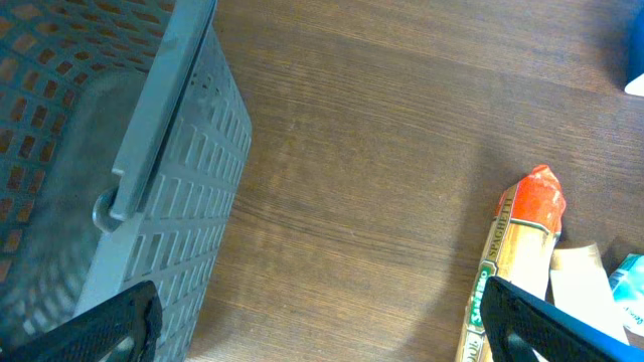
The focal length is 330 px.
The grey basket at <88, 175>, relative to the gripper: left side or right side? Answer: left
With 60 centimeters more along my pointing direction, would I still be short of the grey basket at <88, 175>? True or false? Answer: false
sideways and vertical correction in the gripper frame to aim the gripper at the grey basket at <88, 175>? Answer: 29.8 centimeters to the left and 10.0 centimeters down
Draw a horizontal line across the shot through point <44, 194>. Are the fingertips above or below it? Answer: below
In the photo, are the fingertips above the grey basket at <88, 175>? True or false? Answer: false
